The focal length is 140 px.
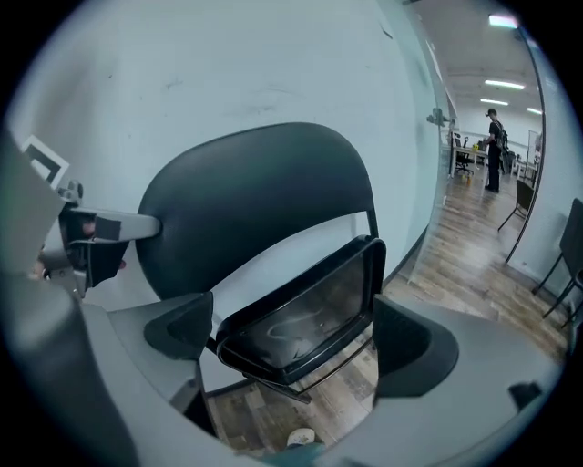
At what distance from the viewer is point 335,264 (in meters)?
0.231

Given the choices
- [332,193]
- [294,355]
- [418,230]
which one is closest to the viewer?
[332,193]

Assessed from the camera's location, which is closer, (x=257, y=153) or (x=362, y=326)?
(x=257, y=153)

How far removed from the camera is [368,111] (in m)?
0.273

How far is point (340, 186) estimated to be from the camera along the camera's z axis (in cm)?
24.2

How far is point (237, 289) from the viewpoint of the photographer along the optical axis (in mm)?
270

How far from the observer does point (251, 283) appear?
0.283 metres

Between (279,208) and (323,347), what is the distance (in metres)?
0.507

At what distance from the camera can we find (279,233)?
216mm

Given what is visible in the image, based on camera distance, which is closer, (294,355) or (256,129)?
(256,129)

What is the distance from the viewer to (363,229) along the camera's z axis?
1.402 feet

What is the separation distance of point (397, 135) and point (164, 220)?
679 mm

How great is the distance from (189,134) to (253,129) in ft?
0.316

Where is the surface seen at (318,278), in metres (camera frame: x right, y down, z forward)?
(0.044, 0.077, 0.215)

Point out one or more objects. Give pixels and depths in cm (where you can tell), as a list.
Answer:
- glossy seat [301, 320]: 27.1 cm
- person [494, 148]
- backrest [265, 202]: 19.3 cm

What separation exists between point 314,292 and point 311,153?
254 millimetres

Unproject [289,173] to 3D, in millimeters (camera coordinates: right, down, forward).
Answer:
(-3, -86, 196)

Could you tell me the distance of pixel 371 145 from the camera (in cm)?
31.8
